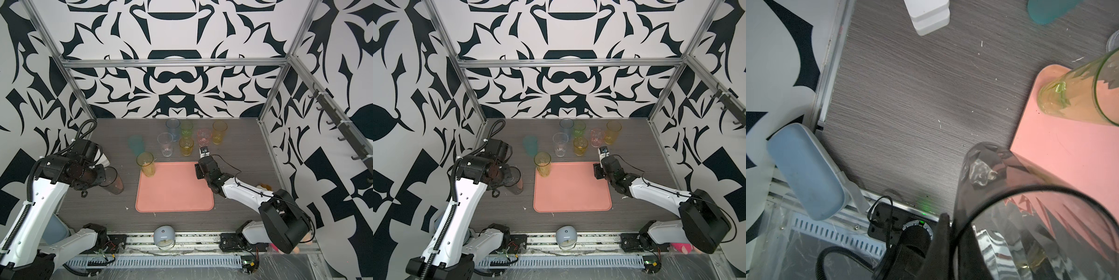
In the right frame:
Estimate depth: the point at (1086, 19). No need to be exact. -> 25 cm or so.
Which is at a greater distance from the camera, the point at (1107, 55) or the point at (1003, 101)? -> That's the point at (1003, 101).
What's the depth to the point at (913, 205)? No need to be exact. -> The camera is 34 cm from the point at (913, 205).
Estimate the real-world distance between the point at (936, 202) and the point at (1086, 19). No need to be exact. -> It's about 44 cm.
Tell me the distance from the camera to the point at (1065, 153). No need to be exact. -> It's 28 cm away.
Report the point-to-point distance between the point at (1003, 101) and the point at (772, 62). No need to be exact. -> Roughly 41 cm in a straight line.
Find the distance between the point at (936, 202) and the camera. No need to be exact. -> Looks like 34 cm.
